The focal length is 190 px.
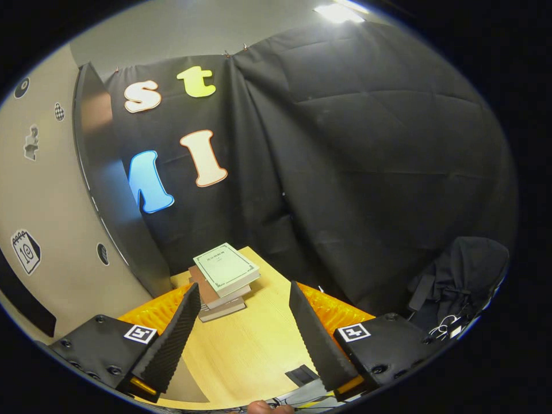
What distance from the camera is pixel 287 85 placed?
2.052 ft

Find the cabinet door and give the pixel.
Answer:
(47, 230)

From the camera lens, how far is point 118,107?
1.494 feet

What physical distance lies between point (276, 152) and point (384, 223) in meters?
0.541

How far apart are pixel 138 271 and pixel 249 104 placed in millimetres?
871

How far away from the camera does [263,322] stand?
433 mm

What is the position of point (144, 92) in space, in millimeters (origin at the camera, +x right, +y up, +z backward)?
(-566, 624, -522)

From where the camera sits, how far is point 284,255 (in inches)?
36.91

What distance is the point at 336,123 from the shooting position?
58.9cm

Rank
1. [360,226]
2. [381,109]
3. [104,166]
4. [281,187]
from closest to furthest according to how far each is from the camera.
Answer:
[104,166], [381,109], [360,226], [281,187]

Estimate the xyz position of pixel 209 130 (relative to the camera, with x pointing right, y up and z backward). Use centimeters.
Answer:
(-29.2, 40.9, -74.4)

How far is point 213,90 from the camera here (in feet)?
2.375

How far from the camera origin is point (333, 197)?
2.259ft

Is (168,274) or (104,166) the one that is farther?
(168,274)

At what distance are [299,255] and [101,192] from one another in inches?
34.35

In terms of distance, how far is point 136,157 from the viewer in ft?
1.831

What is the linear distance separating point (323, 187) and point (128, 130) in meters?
0.852

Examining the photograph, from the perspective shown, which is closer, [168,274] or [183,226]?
[168,274]
